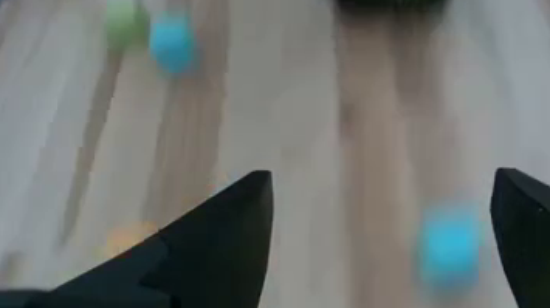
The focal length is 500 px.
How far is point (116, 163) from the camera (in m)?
0.36
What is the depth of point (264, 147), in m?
0.36
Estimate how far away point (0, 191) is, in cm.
35.0
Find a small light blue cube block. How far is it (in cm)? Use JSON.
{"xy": [448, 232], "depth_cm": 27.7}
